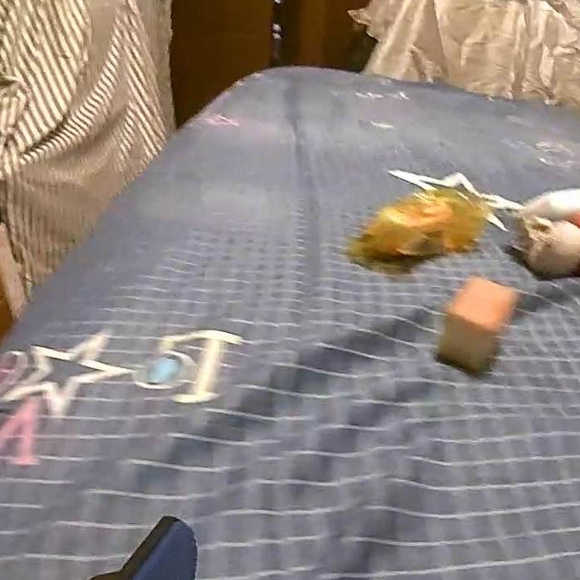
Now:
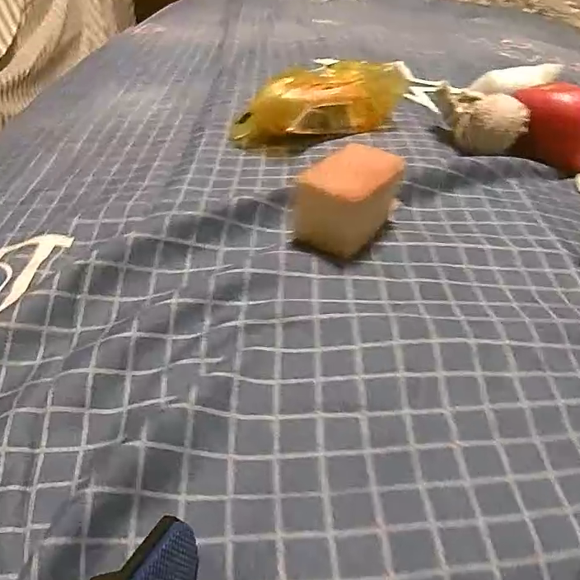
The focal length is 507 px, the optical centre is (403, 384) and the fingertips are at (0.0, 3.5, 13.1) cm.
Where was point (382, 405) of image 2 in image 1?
[527, 479]
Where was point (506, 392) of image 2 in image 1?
out of view
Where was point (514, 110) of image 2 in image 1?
[577, 238]
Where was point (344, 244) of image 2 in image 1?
[474, 359]
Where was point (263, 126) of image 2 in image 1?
[379, 247]
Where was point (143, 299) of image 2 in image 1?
[331, 397]
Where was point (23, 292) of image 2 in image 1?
[210, 381]
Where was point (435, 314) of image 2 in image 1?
[548, 414]
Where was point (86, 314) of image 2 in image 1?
[286, 406]
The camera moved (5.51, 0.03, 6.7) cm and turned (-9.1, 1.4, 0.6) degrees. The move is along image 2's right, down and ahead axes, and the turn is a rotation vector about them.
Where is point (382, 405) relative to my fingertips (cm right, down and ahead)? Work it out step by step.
Same point in image 1: (527, 479)
Lens distortion: small
Corrected for the turn = (527, 479) rotated by (9.1, -1.4, -0.6) degrees = (513, 396)
Shift in x = 513 − 382 = 131 px
Pixels from centre = 513 − 403 = 110 px
Depth = (focal length × move right − pixels from centre × move ahead) / shift = (507 × 5.51 − 110 × 6.7) / 131 = (2793.57 − 737) / 131 = 2056.57 / 131 = 15.7 cm
Right of the camera = (x − centre x) × depth / focal length = (382 − 403) × 15.7 / 507 = -0.7 cm
Down from the camera = (y − centre y) × depth / focal length = (405 − 384) × 15.7 / 507 = 0.7 cm
Offset = (right, down, depth) − fingertips = (-0.7, 0.7, 15.7) − (0.0, 3.5, 13.1) = (-0.7, -2.8, 2.6) cm
Would the fingertips close on that exact spot? no
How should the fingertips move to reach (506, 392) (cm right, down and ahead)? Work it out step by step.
Same point in image 1: out of view, so can't triangulate
Depth ≈ 16.2 cm
Right of the camera = (x − centre x) × depth / focal length = (506 − 403) × 16.2 / 507 = 3.3 cm
Down from the camera = (y − centre y) × depth / focal length = (392 − 384) × 16.2 / 507 = 0.3 cm
Offset = (right, down, depth) − fingertips = (3.3, 0.3, 16.2) − (0.0, 3.5, 13.1) = (3.3, -3.2, 3.1) cm
Would the fingertips close on that exact spot? no
